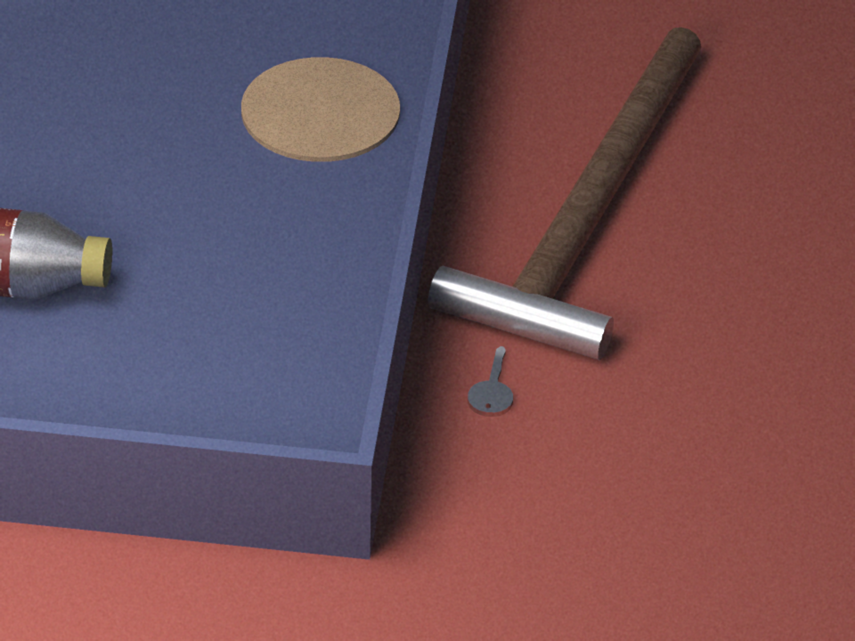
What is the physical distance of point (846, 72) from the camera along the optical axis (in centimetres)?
202.6

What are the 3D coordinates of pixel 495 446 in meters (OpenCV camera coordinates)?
(0.040, 0.073, 1.759)

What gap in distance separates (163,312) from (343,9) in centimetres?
32.3

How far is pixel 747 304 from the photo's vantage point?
1855mm

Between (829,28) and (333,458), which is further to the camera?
(829,28)

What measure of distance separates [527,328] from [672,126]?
0.236 metres

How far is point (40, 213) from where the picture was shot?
182.0cm

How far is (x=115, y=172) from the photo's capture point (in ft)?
6.320

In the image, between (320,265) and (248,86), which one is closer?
(320,265)

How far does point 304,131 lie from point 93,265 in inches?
8.24

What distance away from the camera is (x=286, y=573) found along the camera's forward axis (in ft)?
5.517

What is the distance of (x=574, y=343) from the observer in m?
1.803

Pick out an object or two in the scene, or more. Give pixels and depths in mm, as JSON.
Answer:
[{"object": "key", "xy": [492, 392], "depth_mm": 1787}, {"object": "coaster", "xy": [320, 109], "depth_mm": 1971}]

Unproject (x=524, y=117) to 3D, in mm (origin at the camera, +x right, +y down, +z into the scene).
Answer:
(63, -133, 1982)

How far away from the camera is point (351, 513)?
1.667 m

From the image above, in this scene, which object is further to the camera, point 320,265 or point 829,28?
point 829,28

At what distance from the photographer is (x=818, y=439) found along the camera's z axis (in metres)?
1.770

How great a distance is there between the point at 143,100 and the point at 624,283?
0.350 metres
